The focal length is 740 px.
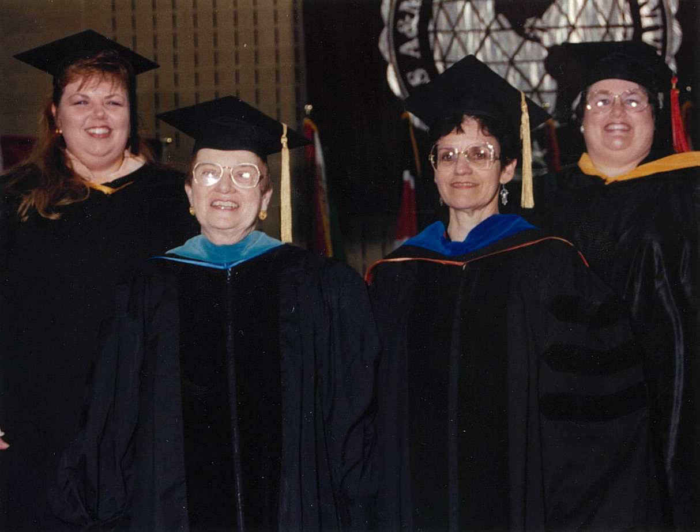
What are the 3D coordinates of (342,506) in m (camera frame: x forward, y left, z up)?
(2.42, 0.02, -0.78)

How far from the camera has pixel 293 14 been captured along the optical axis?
9.73ft

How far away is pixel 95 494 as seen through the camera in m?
2.32

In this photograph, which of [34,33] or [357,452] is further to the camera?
[34,33]

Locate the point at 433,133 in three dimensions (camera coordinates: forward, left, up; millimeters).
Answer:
(2561, -290, 459)

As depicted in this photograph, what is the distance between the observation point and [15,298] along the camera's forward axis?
2.71 m

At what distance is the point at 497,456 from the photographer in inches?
94.3

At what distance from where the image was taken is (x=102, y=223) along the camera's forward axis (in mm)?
2678

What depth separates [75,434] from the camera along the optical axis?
2.43 metres

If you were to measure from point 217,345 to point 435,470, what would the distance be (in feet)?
2.70

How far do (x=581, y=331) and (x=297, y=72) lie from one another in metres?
1.48

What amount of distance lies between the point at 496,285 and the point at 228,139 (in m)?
1.00

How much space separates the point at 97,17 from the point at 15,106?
0.46 meters

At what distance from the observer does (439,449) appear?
243 cm

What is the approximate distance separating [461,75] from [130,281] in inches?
52.4

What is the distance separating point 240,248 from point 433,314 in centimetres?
67

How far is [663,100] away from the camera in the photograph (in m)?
2.74

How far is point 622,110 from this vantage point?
2.70m

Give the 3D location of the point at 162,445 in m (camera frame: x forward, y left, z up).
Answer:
(2.34, 0.59, -0.57)

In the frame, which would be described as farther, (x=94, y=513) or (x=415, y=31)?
(x=415, y=31)
